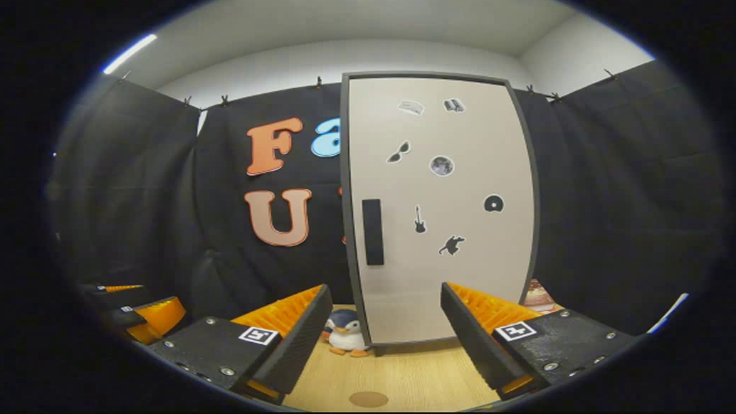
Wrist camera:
<question>Give the depth of the spot at [410, 267] relative to the camera. [cm]</question>
<answer>42.0</answer>
<question>Tell me the distance from the viewpoint to the slim black bar handle at [372, 232]. [cm]</question>
<answer>40.5</answer>
<question>the spot at [267, 333] further from lens than the spot at [463, 126]
Reply YES or NO.</question>
<answer>NO.</answer>
<question>Compute the depth of the spot at [346, 89] in camera coordinates. [cm]</question>
<answer>43.1</answer>
<question>Tell me the distance between the camera and the spot at [227, 251]. [cm]</question>
<answer>86.9</answer>
